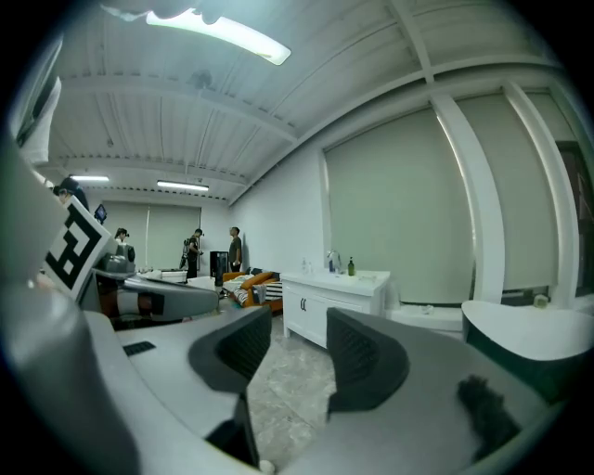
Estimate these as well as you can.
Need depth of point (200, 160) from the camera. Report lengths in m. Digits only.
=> 2.320
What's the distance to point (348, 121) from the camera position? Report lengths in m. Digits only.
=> 1.458
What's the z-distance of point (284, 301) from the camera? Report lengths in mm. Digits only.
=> 1501
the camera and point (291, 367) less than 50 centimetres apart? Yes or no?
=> No.
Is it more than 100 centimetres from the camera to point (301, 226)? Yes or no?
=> Yes.
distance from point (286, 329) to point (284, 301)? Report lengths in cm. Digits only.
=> 37.4
